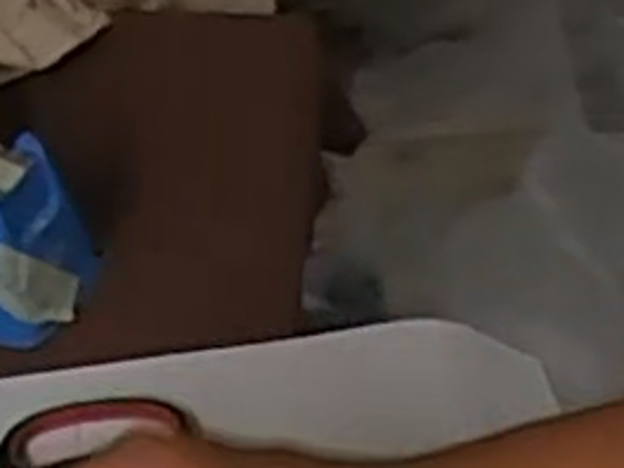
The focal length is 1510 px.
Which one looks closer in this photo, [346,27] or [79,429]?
[79,429]

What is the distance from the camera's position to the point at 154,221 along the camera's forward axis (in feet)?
2.351

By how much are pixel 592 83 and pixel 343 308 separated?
1.971 feet

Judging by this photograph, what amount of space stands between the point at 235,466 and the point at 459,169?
51.29 inches

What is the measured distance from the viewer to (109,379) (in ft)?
1.858

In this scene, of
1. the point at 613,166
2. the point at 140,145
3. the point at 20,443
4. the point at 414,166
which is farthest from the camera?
the point at 414,166

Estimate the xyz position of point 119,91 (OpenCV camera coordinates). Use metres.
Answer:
(-0.089, -0.066, 0.695)

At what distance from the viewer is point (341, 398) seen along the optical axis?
58.7 cm

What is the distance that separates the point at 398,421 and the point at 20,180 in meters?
0.173

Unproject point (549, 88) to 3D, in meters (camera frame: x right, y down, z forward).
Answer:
(0.265, -0.163, 1.730)

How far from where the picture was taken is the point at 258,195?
2.421 ft

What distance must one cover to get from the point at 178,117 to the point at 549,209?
0.478m

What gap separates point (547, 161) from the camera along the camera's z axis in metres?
1.143

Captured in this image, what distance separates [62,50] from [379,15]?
3.758 ft

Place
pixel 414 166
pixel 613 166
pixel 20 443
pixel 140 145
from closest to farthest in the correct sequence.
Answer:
pixel 20 443 → pixel 140 145 → pixel 613 166 → pixel 414 166

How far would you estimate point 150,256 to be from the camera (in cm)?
71.6

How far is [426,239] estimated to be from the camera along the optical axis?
167.3 cm

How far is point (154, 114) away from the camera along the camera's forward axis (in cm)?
70.6

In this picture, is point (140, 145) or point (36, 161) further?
point (140, 145)

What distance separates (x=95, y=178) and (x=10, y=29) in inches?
3.19

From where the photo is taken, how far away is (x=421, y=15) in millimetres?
1798

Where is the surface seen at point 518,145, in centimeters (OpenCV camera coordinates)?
(22.6, -9.7, 168.8)

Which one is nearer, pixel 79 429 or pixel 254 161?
pixel 79 429
